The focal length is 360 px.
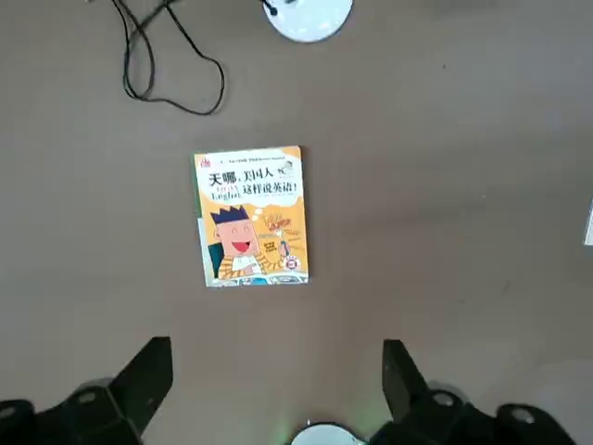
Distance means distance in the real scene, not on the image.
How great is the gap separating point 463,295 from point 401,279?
0.121m

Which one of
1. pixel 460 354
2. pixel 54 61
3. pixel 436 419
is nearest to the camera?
pixel 436 419

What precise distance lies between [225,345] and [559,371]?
2.156 feet

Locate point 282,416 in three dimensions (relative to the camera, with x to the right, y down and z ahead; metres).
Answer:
(-0.033, 0.393, 0.744)

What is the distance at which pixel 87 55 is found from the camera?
58.7 centimetres

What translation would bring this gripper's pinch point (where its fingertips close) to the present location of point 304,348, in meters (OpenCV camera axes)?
(0.021, 0.185, 0.547)

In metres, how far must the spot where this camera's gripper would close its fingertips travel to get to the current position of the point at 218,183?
0.483

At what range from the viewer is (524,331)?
0.680 meters

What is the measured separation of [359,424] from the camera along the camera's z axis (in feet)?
2.441

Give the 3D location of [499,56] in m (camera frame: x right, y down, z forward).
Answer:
(0.321, -0.273, 0.567)

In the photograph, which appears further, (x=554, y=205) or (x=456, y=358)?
(x=456, y=358)

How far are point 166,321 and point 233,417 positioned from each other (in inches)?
9.92

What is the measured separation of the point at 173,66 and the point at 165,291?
15.80 inches

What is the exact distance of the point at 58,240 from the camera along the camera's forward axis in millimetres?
664

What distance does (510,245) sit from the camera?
0.640 m

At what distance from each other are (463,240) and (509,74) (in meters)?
0.281

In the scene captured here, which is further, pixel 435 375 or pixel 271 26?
pixel 435 375

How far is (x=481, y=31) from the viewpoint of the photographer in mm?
558

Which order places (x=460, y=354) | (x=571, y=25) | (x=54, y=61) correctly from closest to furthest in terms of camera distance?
(x=571, y=25) → (x=54, y=61) → (x=460, y=354)

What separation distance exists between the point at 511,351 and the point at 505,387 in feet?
0.269

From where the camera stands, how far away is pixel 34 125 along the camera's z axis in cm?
61.6

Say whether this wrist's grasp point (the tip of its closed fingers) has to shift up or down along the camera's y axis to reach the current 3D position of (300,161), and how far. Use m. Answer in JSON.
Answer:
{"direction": "up", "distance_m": 0.158}

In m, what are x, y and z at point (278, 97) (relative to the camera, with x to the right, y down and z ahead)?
(-0.033, -0.215, 0.593)

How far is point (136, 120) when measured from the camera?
0.610m

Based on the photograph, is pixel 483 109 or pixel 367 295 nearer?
pixel 483 109

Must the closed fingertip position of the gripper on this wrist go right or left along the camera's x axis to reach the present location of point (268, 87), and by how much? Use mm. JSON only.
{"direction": "left", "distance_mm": 41}

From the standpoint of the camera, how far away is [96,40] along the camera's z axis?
1.908ft
